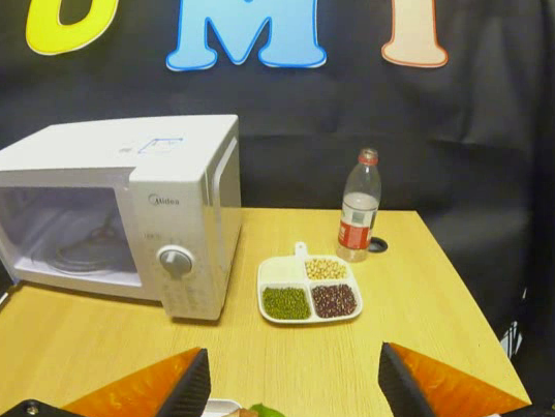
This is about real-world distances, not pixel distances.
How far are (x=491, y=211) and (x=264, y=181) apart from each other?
1.824ft

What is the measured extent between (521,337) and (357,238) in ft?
2.010

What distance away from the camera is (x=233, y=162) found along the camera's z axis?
513mm

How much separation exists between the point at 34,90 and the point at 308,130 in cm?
65.8

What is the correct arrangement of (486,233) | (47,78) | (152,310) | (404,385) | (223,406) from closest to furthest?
(404,385), (223,406), (152,310), (47,78), (486,233)

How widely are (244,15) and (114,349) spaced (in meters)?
0.692

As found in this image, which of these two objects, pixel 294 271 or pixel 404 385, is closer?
pixel 404 385

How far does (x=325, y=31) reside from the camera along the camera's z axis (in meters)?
0.574

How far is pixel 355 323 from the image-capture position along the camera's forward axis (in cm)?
42.8

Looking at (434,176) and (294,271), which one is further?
(434,176)

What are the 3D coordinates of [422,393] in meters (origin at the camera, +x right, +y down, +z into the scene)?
(0.051, 0.074, 0.091)

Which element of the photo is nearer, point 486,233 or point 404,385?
point 404,385

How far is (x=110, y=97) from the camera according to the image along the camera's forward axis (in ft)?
1.991

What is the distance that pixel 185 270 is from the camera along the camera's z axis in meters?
0.359

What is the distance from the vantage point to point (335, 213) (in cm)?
71.5

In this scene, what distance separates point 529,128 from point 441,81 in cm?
25.4

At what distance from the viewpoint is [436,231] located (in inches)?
29.07

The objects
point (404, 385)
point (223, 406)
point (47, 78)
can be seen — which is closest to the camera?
point (404, 385)

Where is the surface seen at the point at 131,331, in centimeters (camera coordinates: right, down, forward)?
(-20.6, 19.4, 40.1)

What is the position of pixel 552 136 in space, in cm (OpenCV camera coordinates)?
(61.1, -18.9, 52.9)

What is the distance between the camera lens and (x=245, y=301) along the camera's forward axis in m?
0.471

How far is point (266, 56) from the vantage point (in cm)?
59.5

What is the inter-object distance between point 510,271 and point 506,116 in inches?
18.03
